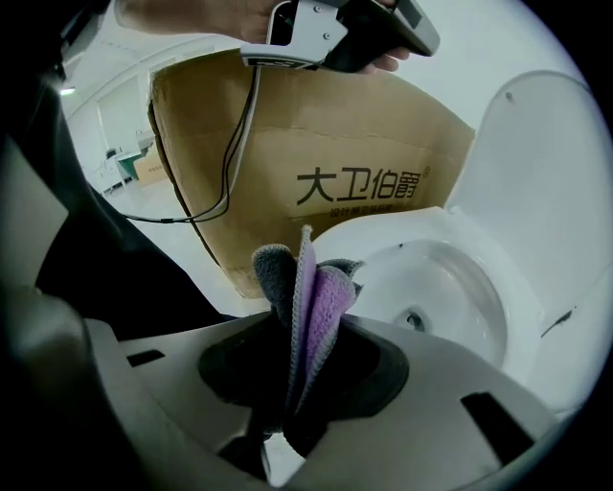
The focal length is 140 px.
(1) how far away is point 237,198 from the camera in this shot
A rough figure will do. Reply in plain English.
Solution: Around 0.24 m.
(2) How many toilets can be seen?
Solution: There is one toilet.
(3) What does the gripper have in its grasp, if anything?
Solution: Grey and purple cloth
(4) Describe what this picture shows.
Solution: A gripper holds grey and purple cloth beside a white toilet with its lid up, with a large cardboard box behind and a person's hand holding another device at the top.
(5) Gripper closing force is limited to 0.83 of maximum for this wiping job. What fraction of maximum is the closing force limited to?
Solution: 0.83 of maximum
